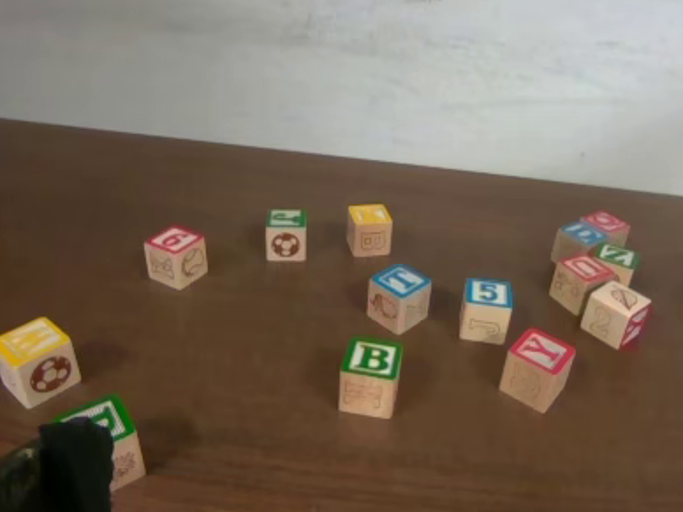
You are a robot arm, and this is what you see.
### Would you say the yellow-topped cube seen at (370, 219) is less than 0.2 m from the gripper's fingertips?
No.

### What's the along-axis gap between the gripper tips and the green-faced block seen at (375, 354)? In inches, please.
Close to 7.4 in.

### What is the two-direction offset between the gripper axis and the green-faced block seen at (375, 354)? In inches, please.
Aligning the claw with the green-faced block seen at (375, 354) in the tool frame takes 0.4 in left and 4.8 in down.

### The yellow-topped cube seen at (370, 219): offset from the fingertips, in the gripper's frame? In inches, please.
You'd move 0.7 in left, 4.3 in down and 13.5 in forward.

